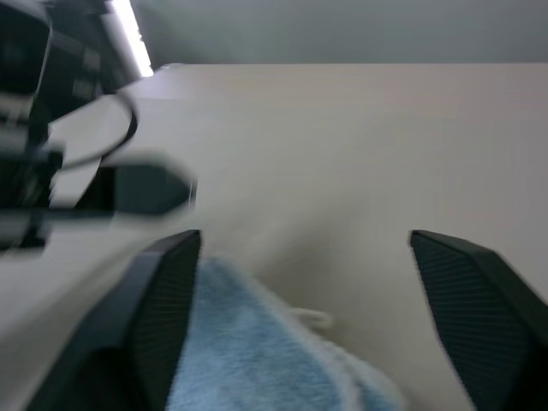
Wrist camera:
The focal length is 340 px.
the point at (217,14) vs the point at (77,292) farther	The point at (217,14)
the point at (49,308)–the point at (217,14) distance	83.3 centimeters
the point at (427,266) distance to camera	9.4 centimeters
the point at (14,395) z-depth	22.0 centimeters
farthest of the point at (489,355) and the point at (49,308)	The point at (49,308)
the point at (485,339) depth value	7.0 centimeters
